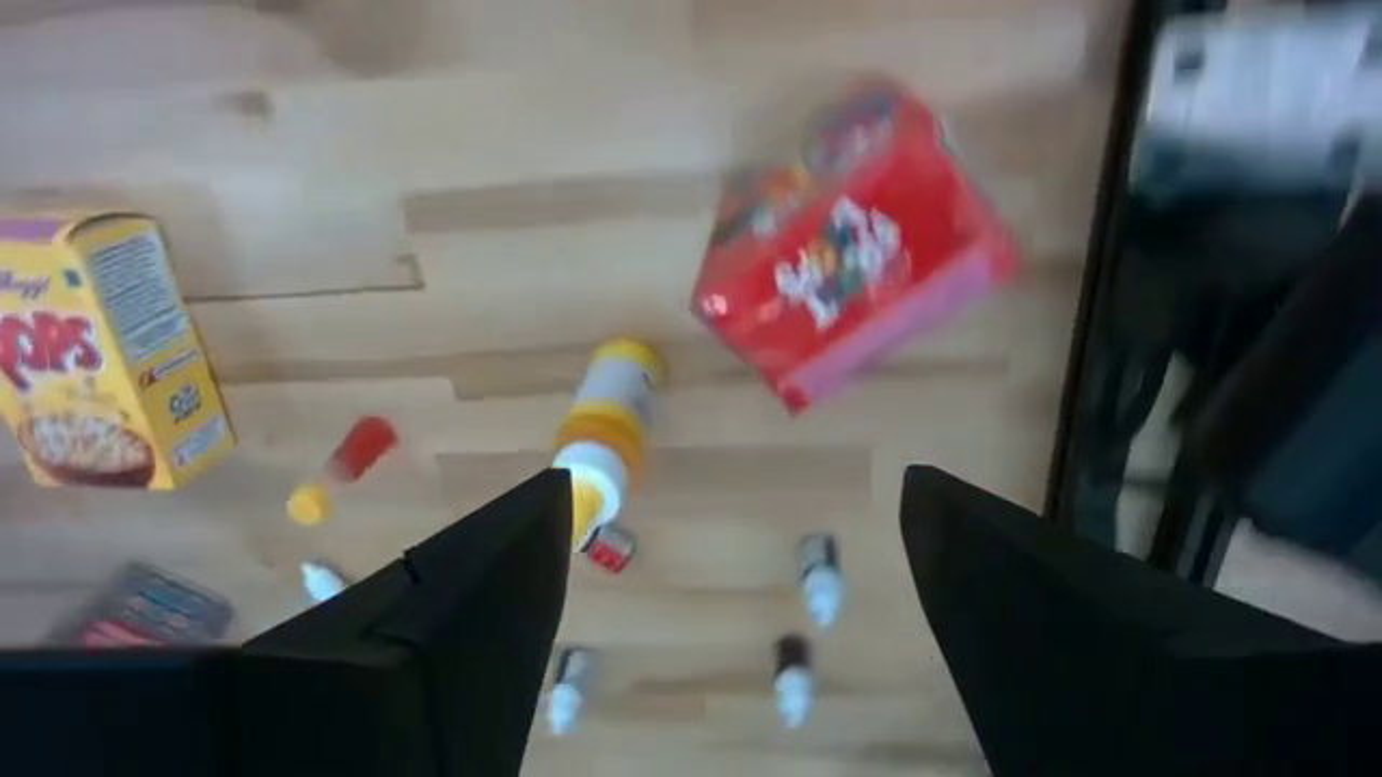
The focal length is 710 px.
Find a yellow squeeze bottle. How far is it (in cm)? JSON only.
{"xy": [601, 434], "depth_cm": 25.2}
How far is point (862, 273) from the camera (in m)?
0.17
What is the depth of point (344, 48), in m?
0.27
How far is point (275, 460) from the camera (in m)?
0.37
